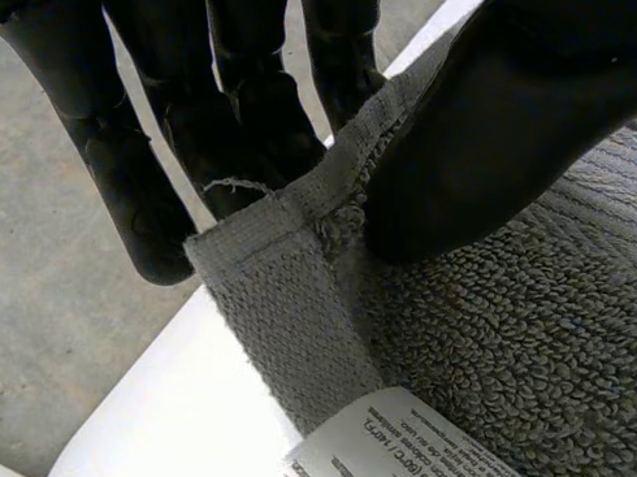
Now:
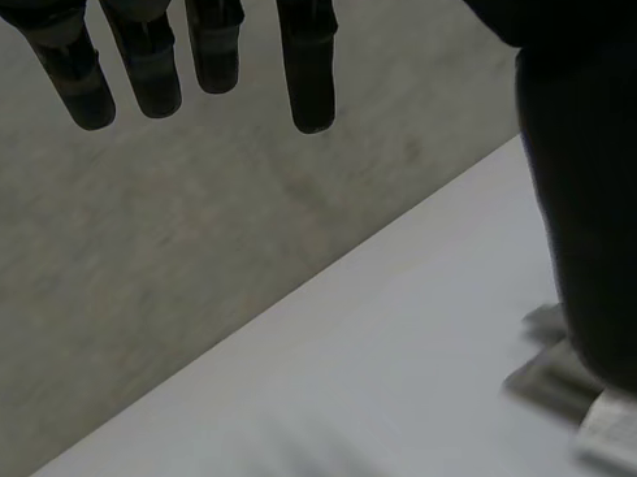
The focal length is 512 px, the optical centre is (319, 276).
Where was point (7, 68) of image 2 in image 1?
out of view
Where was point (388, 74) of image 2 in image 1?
out of view
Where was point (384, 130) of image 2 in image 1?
out of view
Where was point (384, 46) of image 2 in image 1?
out of view
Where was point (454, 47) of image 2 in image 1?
out of view
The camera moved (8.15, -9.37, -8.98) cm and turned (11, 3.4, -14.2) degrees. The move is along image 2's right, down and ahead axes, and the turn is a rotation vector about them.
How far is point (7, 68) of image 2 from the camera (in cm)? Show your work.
Same point in image 1: out of view, so can't triangulate
Depth by eye ≈ 52.4 cm
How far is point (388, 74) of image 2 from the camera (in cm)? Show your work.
Same point in image 1: out of view, so can't triangulate
Depth by eye ≈ 70.7 cm
